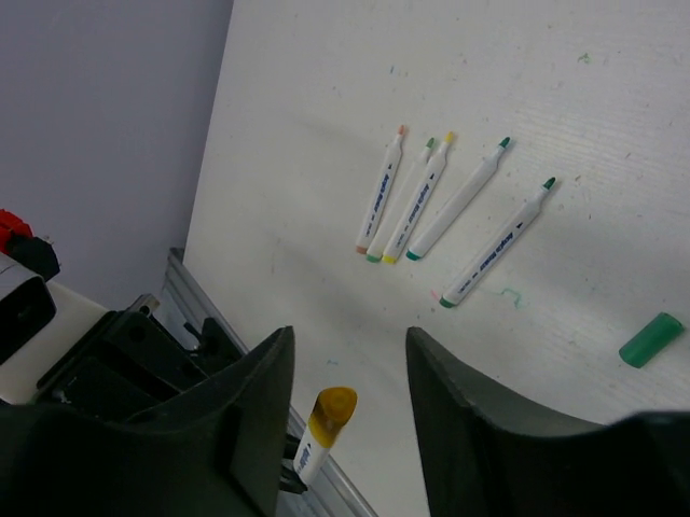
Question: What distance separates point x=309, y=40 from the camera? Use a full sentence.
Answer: From the lens, point x=309, y=40 is about 44.9 cm away.

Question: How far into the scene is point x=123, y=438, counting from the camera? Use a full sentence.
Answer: From the viewpoint of this photo, point x=123, y=438 is 4.0 cm away.

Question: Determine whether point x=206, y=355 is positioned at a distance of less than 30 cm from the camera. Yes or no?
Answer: no

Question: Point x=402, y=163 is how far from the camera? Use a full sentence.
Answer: The range from the camera to point x=402, y=163 is 34.8 cm.

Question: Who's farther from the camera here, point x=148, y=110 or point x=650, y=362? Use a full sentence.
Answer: Of the two, point x=148, y=110 and point x=650, y=362, the farther is point x=148, y=110.

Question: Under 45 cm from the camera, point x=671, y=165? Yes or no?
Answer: yes

